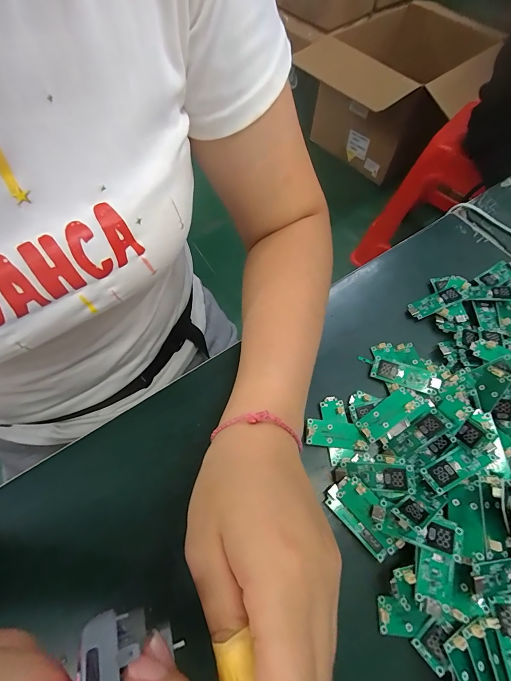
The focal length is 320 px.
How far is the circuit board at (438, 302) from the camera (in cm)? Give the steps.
Edges: (409, 315), (459, 292)
Physical size: about 5.0 cm
Apparent size = sqrt((459 - 409)^2 + (315 - 292)^2) = 55 px
Distance from the camera = focal length * physical size / apparent size = 320 * 5.0 / 55 = 29.1 cm
